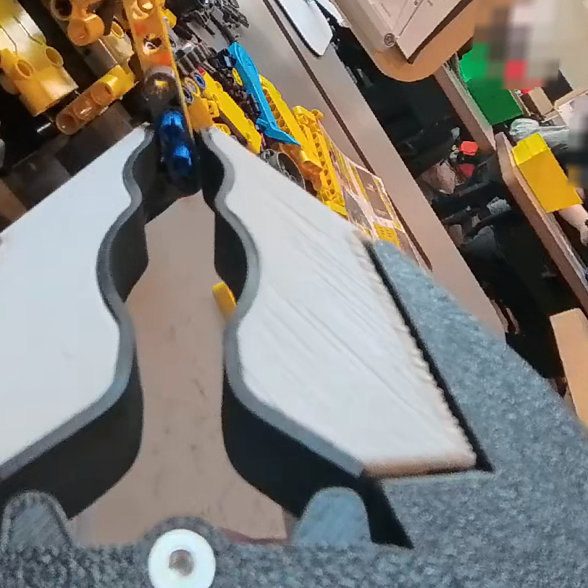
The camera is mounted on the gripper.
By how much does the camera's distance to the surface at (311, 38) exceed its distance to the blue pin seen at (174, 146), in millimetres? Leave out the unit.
496
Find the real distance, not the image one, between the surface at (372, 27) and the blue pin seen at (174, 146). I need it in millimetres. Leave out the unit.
494
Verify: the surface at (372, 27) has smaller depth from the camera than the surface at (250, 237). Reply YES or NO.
NO
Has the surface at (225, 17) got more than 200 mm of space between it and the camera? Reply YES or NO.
YES
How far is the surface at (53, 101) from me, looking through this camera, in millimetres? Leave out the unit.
153
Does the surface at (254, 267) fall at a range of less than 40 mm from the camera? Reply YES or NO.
NO
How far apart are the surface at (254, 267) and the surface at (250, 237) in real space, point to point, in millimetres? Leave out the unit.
8
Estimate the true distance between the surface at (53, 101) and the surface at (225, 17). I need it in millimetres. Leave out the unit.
296
